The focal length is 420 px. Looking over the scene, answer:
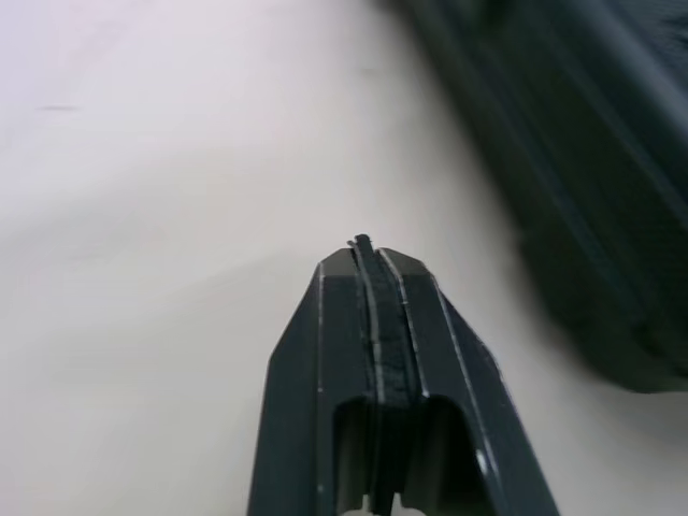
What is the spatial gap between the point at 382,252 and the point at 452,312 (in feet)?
0.064

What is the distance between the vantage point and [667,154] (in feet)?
0.284

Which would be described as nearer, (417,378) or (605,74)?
(417,378)

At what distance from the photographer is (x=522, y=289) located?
11.4 cm

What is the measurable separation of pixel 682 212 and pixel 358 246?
65 millimetres

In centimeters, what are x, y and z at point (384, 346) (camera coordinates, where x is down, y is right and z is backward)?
(1.3, 0.6, -6.2)

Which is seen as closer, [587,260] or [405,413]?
[405,413]

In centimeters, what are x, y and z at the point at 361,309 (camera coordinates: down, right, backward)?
(0.8, 0.3, -6.6)

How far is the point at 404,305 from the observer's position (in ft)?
0.218

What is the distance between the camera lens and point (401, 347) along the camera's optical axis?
6.2 cm

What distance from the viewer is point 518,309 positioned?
111 millimetres

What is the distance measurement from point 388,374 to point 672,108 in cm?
8.6

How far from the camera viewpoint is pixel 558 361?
10.4 centimetres

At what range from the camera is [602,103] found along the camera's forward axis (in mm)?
99

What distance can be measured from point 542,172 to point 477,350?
0.234 ft

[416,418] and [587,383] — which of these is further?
[587,383]

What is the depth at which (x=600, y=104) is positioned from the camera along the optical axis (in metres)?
0.100

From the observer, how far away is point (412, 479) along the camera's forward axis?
0.062 m

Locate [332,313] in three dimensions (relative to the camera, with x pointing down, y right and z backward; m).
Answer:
(0.009, -0.002, -0.065)
